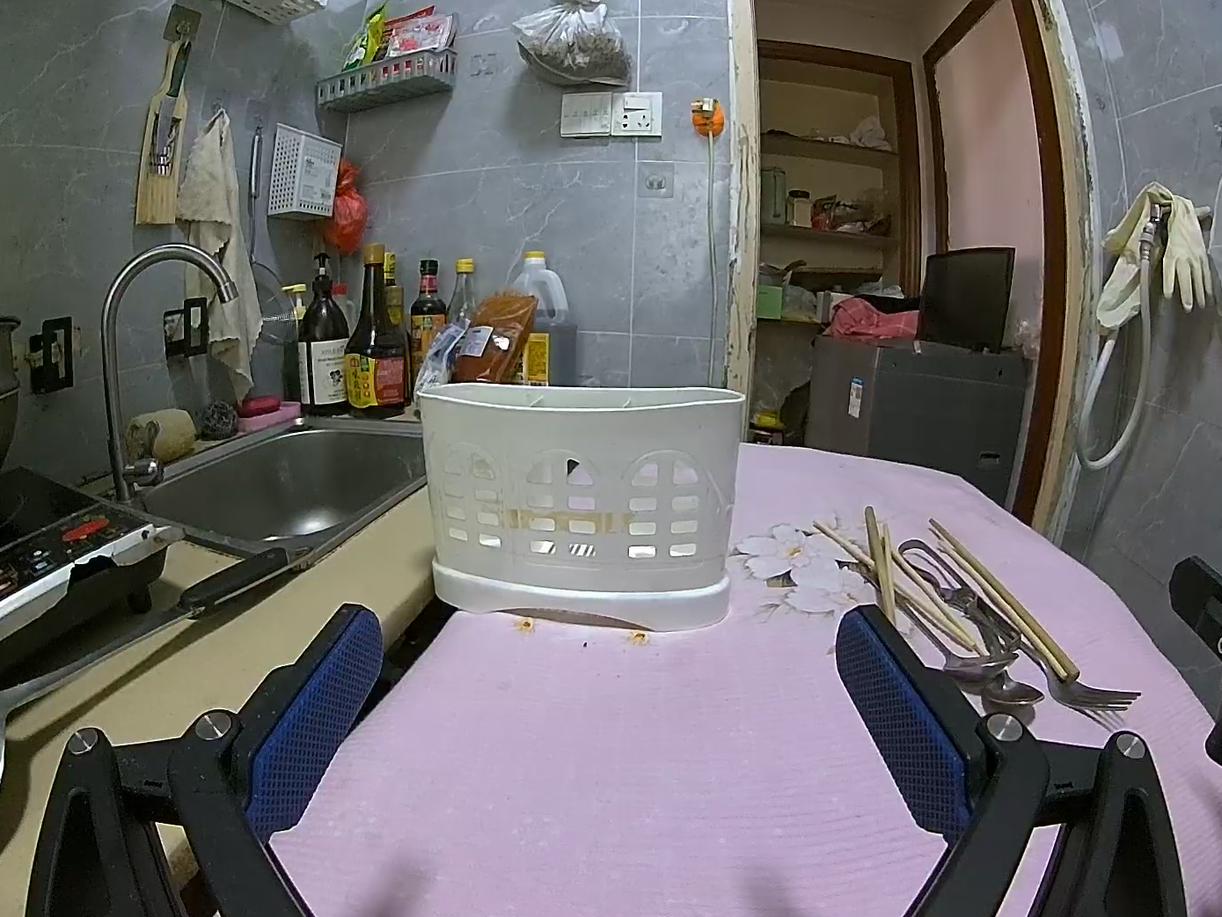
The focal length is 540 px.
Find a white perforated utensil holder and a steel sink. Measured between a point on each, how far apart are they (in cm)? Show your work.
White perforated utensil holder: at (581, 505), depth: about 28.0 cm
Steel sink: at (285, 479), depth: about 68.1 cm
Gap across the image: about 44.6 cm
Depth gap = 68.1 - 28.0 = 40.1 cm
Straight-line distance = sqrt(gap across the image^2 + depth gap^2) = sqrt(44.6^2 + 40.1^2) = 60.0 cm
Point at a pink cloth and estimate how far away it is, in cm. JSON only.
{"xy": [602, 743], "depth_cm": 20.5}
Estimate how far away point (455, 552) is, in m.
0.31
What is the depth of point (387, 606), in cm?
29.4
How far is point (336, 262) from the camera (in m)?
0.88
